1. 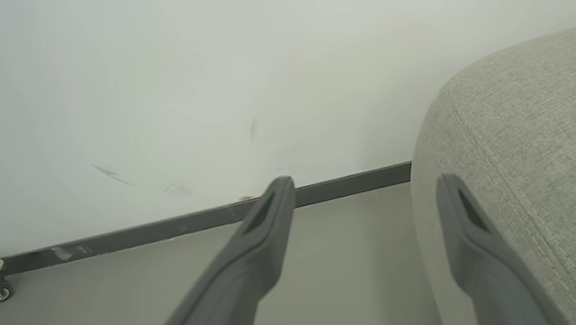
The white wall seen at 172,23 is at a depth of fifty centimetres.
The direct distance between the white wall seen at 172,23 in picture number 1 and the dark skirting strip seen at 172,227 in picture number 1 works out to forty centimetres.
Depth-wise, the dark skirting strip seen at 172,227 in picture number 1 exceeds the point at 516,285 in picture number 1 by sixty-eight centimetres.
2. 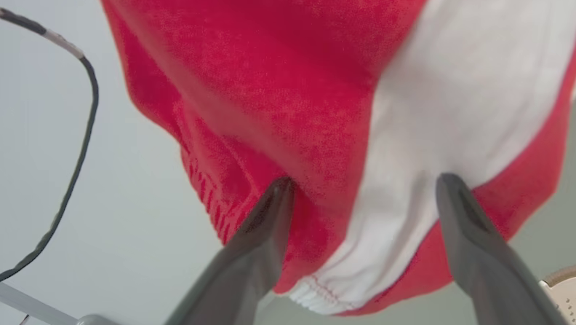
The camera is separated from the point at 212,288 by seven centimetres.
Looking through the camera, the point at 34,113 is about fifty centimetres away.
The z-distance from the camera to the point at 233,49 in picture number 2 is eight centimetres.
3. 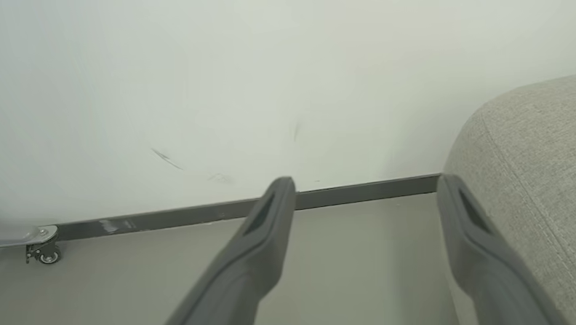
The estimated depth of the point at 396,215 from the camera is seventy centimetres.
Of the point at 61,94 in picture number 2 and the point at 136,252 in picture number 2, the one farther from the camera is the point at 136,252 in picture number 2.
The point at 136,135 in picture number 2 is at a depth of fifty-four centimetres.
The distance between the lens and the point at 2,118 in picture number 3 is seventy-one centimetres.
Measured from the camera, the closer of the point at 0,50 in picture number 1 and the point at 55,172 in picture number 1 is the point at 0,50 in picture number 1.
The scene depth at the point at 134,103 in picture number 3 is sixty-seven centimetres.
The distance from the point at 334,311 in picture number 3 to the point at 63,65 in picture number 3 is fifty-nine centimetres.
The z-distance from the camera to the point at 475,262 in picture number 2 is seven centimetres.
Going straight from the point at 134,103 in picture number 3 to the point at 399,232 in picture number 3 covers fifty-two centimetres.
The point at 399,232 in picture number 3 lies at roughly sixty-six centimetres from the camera.
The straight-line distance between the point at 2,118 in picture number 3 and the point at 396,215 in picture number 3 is seventy-four centimetres.
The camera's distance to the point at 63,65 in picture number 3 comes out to sixty-four centimetres.
